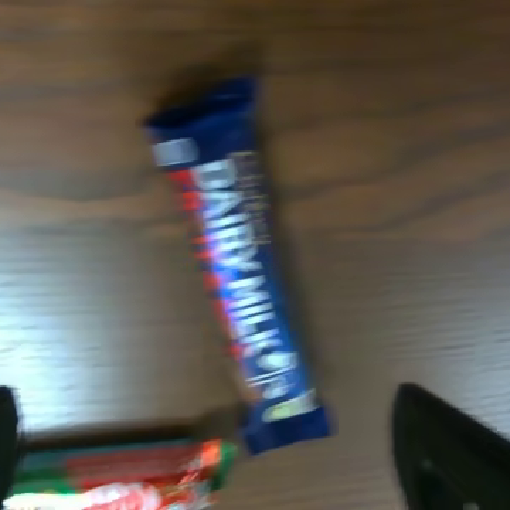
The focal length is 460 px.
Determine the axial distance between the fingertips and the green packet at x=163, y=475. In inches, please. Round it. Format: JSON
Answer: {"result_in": 3}
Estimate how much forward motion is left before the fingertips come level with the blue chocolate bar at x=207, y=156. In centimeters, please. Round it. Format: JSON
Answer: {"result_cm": 8}
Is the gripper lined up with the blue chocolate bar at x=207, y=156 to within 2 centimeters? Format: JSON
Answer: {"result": false}
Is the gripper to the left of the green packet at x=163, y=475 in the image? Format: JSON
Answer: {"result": false}
